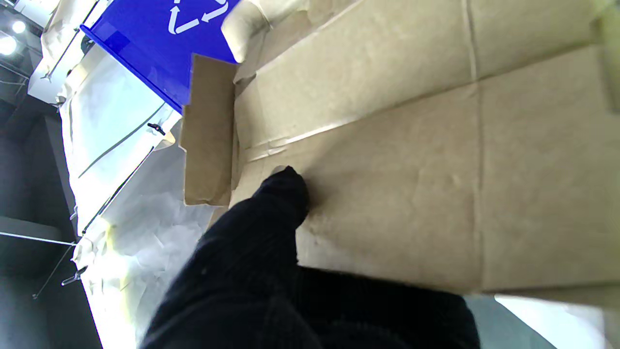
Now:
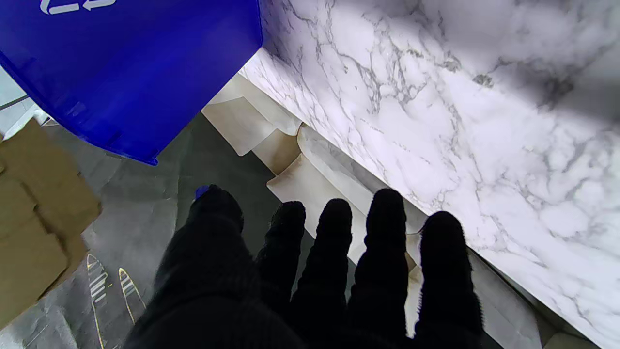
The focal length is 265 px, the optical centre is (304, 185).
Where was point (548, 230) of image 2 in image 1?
out of view
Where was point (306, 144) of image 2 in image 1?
hidden
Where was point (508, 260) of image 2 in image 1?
out of view
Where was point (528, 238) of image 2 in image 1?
out of view
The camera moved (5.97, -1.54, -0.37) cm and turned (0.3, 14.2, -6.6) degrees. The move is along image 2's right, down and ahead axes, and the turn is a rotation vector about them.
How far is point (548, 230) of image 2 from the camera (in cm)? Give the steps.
Match in image 1: out of view, so can't triangulate
Depth by eye: about 23.9 cm
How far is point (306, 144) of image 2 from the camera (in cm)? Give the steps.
Match in image 1: hidden, so can't triangulate
Depth by eye: about 77.8 cm
